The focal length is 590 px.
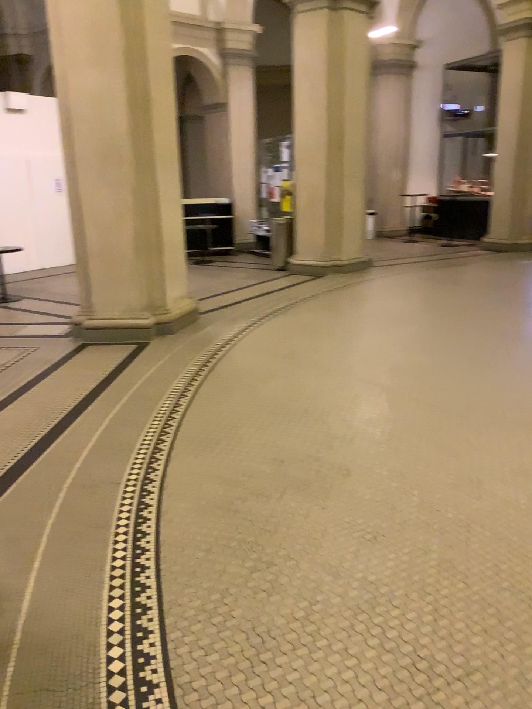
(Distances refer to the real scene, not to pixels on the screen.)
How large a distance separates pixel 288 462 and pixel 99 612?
4.65 feet

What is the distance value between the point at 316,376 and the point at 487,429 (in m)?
1.47

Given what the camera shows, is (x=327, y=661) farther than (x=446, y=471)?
No

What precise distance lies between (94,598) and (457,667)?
1326 mm

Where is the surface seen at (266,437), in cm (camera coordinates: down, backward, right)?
(57, -366, 1)

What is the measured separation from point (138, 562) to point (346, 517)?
969mm

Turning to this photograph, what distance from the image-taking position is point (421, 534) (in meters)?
2.63

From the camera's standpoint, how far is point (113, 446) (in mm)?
3590

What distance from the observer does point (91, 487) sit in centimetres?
309

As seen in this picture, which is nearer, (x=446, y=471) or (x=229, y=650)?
(x=229, y=650)

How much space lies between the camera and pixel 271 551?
2527 millimetres

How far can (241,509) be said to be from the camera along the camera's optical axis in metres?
2.86

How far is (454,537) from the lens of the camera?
2.61 meters

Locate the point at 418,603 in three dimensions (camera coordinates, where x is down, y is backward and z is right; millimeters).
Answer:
(961, -2197, 574)

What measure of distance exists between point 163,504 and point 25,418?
1.61 metres

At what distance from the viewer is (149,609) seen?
2188 mm

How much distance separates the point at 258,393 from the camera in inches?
174

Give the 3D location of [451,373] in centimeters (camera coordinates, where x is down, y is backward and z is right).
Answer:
(22, -475, 151)

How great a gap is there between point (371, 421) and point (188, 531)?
1.63 m

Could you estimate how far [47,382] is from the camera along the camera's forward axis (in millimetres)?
4672
